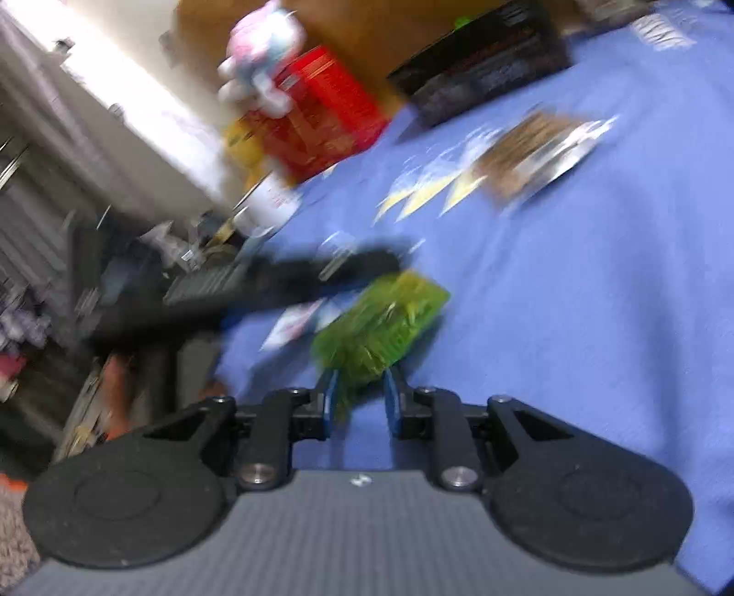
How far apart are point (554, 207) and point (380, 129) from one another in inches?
18.58

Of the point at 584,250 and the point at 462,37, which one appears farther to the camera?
the point at 462,37

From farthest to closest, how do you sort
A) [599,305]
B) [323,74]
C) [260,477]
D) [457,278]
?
[323,74] → [457,278] → [599,305] → [260,477]

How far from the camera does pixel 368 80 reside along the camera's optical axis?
53.3 centimetres

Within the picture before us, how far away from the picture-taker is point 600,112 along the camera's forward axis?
0.158m

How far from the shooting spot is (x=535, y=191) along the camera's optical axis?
0.542ft

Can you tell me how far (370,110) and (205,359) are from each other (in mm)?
527

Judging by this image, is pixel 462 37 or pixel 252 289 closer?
pixel 252 289

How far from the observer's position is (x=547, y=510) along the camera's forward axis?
40 millimetres

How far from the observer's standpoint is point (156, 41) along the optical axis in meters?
0.564

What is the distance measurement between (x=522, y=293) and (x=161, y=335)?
17.4 cm

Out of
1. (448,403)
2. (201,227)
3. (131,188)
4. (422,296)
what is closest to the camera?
(448,403)

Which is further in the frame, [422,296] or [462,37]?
[462,37]

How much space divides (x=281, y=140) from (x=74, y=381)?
6.951ft

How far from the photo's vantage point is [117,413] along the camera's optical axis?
15.6 cm

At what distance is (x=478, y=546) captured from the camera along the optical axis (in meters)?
0.037

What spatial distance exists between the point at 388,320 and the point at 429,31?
508mm

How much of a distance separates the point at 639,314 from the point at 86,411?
2321 mm

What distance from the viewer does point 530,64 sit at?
249 millimetres

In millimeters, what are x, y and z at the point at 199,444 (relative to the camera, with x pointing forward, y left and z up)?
(61, 33, -32)

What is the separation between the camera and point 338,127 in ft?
1.683

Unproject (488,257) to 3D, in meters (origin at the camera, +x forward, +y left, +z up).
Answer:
(0.171, -0.070, 0.019)

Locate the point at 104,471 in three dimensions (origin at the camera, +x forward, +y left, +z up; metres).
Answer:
(0.044, 0.048, -0.034)
